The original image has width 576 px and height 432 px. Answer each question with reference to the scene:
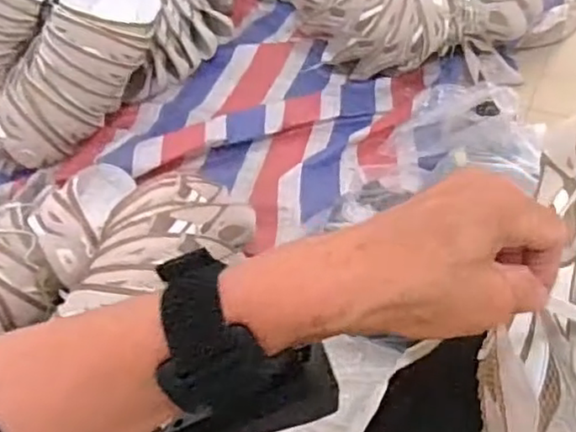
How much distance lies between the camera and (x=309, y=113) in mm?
1347

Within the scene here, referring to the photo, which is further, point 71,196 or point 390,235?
point 71,196

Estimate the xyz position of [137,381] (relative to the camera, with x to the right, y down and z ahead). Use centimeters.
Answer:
(-4.9, 5.6, 23.5)

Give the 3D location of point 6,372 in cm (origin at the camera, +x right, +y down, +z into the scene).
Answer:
(-9.0, 5.1, 23.2)

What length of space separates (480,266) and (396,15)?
3.691 ft

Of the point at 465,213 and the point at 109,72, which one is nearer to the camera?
the point at 465,213

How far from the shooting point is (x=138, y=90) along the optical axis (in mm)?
1433

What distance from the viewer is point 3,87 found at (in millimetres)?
1284

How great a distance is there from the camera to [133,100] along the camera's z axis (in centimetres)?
144.0

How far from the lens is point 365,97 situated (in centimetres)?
137.5

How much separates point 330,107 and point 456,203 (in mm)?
1142

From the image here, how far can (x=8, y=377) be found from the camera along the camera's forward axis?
0.23 metres

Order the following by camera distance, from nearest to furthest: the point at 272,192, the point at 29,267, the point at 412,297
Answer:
the point at 412,297, the point at 29,267, the point at 272,192

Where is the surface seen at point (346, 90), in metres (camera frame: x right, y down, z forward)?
(0.137, -0.287, 1.400)

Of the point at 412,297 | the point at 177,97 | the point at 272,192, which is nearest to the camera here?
the point at 412,297

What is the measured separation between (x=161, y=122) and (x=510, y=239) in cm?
120.8

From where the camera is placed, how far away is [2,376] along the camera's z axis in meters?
0.23

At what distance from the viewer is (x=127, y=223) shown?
37.25 inches

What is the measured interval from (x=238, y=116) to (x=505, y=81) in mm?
618

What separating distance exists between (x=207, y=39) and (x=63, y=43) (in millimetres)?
379

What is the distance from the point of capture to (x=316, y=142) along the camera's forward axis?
130.5 cm

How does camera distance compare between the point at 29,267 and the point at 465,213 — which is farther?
the point at 29,267

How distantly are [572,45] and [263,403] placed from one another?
1570 mm
